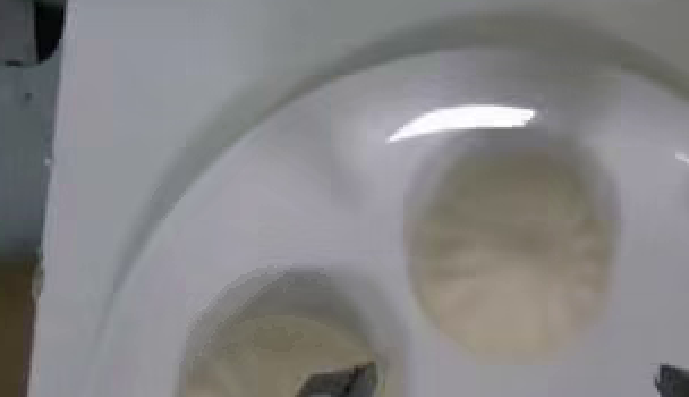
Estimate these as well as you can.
Query: What's the distance from my viewpoint to the point at (273, 311) (inches)? Reply in plain English.
Result: The point at (273, 311) has a depth from the camera of 12.2 inches.
Query: Need depth of the point at (62, 164) from the camera. (Unit: inches) Reply in plain English.
Result: The z-distance from the camera to the point at (62, 164) is 13.3 inches.
Query: Report the depth value at the point at (10, 230). (Unit: inches) Reply in plain English.
Result: Relative to the camera, the point at (10, 230) sits at a depth of 35.8 inches.
Query: Does the point at (291, 141) sit beyond the 20 inches mark from the camera? (Y/N)
Result: N
Query: What distance is the point at (354, 196) from the camera at (inches)? Reply in plain English.
Result: The distance from the camera to the point at (354, 196) comes out to 12.1 inches.
Query: What's the distance to the point at (55, 246) from the camera position (inches)? Reply in plain English.
Result: From the viewpoint of this photo, the point at (55, 246) is 13.2 inches away.
Query: Measure how far the point at (62, 164) and the point at (55, 246) are from each other. (Unit: inches) Reply in plain English.
Result: distance from the point at (62, 164) to the point at (55, 246) is roughly 1.3 inches
